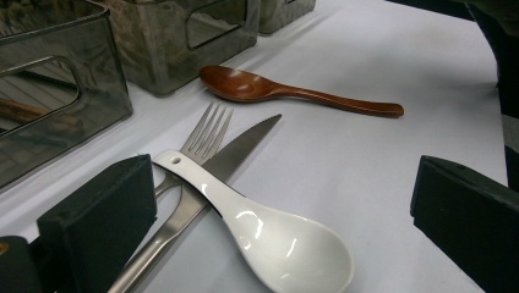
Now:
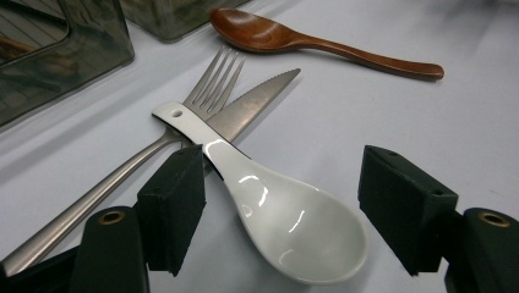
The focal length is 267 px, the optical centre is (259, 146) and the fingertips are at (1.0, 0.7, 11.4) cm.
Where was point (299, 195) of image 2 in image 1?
[290, 226]
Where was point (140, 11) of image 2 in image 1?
[136, 72]
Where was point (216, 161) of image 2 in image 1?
[214, 201]
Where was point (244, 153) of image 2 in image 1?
[238, 191]
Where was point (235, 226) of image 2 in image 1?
[236, 259]
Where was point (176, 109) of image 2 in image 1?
[175, 156]
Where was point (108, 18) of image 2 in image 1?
[111, 81]
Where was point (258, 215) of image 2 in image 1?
[256, 246]
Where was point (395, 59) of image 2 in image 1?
[362, 101]
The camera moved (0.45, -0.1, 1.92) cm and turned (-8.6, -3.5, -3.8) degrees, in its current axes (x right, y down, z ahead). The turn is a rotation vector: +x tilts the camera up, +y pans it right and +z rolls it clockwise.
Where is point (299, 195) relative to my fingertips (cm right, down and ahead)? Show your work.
Same point in image 1: (290, 226)
Lens distortion: small
With the camera's turn undone = (290, 226) rotated by (8.6, 3.5, 3.8) degrees = (301, 187)
Parallax in y = 187 − 195 = -8 px, too small to triangulate
Estimated depth ≈ 12.7 cm
Right of the camera = (x − centre x) × depth ÷ focal length = (299 − 259) × 12.7 ÷ 267 = 1.9 cm
Down from the camera = (y − centre y) × depth ÷ focal length = (195 − 146) × 12.7 ÷ 267 = 2.3 cm
From the fingertips = (right, down, depth) − fingertips = (1.9, 2.3, 12.7) − (1.0, 0.7, 11.4) = (0.9, 1.6, 1.3) cm
Would closing now pinch that exact spot? no
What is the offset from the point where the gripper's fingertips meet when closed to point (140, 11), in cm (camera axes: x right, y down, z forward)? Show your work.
Same point in image 1: (136, 72)
Lens distortion: small
With the camera's turn undone = (136, 72) rotated by (8.6, 3.5, 3.8) degrees = (156, 21)
Parallax in x = 156 − 140 = 16 px
Pixels from centre = 156 − 259 = -103 px
Depth = (focal length × move right − pixels from centre × move ahead) ÷ parallax = (267 × 0.45 − (-103) × 1.92) ÷ 16 = (120.15 − (-197.76)) ÷ 16 = 317.91 ÷ 16 = 19.9 cm
Right of the camera ≈ -9.0 cm
Down from the camera ≈ -10.2 cm
From the fingertips = (right, down, depth) − fingertips = (-9.0, -10.2, 19.9) − (1.0, 0.7, 11.4) = (-10.0, -10.9, 8.5) cm
Would closing now pinch that exact spot? no
